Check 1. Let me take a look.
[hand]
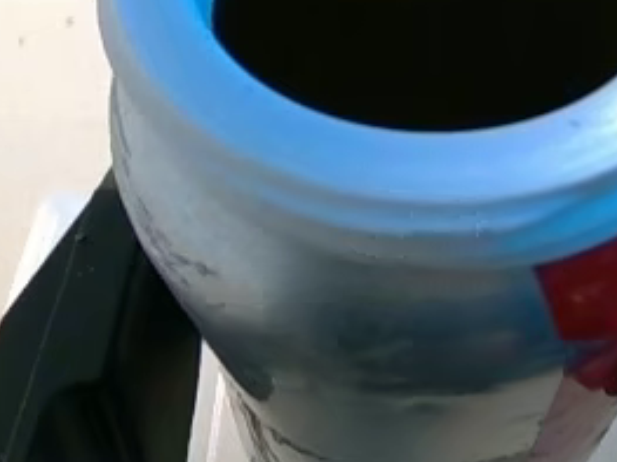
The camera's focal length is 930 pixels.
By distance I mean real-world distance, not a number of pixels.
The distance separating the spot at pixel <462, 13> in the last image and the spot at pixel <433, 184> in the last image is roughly 43 mm.
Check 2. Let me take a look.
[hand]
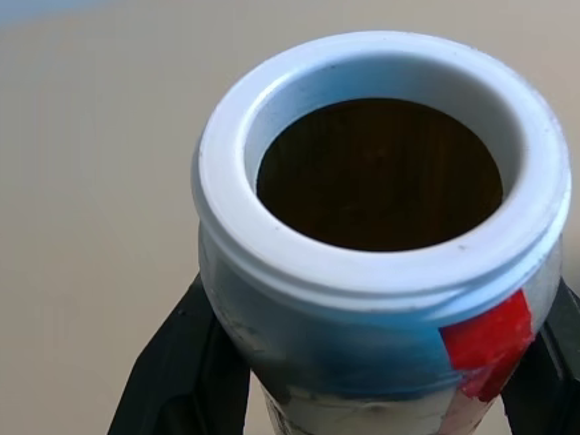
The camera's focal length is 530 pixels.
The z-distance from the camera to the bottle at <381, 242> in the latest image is 111 mm.
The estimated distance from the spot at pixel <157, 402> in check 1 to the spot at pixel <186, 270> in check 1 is 22 mm.
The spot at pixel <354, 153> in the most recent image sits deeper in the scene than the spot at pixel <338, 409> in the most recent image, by 22 mm.
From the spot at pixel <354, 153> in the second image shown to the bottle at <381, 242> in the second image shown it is 23 mm.
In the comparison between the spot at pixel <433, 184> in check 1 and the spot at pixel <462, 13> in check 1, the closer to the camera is the spot at pixel <433, 184> in check 1.
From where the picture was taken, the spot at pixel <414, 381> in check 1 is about 74 mm away.
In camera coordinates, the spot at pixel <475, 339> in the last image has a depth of 66 mm.
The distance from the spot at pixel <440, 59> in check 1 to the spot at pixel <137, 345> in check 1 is 46 mm.
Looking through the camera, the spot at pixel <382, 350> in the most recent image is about 65 mm away.
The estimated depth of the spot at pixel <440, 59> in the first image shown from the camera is 103 mm.
